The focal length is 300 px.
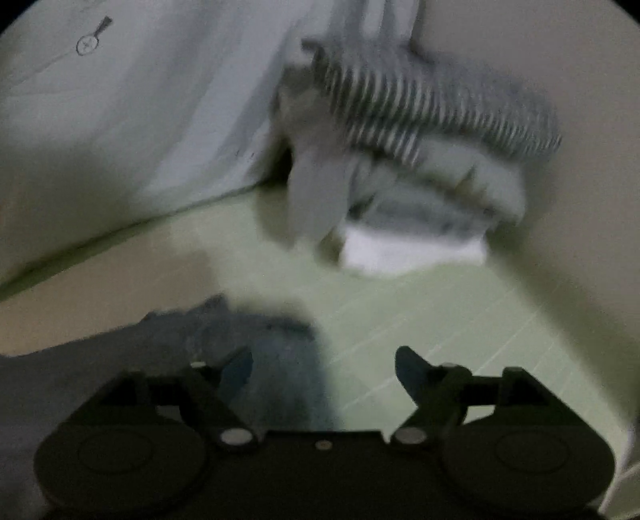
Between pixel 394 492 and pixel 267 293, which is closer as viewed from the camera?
pixel 394 492

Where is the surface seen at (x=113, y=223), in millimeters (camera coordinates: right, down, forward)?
(-330, -81, 368)

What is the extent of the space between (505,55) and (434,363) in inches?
18.41

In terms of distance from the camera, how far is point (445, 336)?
0.972 feet

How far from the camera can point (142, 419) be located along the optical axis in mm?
55

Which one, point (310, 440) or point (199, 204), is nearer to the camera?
point (310, 440)

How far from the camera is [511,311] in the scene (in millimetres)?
326

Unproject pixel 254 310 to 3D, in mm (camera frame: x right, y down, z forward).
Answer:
(-77, 37, 308)

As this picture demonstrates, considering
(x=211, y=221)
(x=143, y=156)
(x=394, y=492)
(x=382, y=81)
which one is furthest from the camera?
(x=211, y=221)

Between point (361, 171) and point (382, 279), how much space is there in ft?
0.485

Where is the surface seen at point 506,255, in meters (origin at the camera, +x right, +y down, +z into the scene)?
(0.285, -0.032, 0.411)

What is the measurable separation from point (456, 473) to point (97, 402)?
9.0cm

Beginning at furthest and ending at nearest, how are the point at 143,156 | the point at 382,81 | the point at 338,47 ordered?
the point at 143,156
the point at 338,47
the point at 382,81

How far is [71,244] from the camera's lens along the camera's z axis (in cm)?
33.9

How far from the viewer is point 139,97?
0.263 metres

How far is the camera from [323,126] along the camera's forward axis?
297 mm

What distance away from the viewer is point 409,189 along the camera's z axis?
0.959 ft

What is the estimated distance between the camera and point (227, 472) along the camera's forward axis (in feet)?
0.143

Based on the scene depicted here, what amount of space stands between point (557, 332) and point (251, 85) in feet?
1.761

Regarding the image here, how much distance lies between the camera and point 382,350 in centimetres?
28.1

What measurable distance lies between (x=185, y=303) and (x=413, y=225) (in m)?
0.271

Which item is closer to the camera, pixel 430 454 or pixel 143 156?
pixel 430 454

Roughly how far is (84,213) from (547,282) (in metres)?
0.704
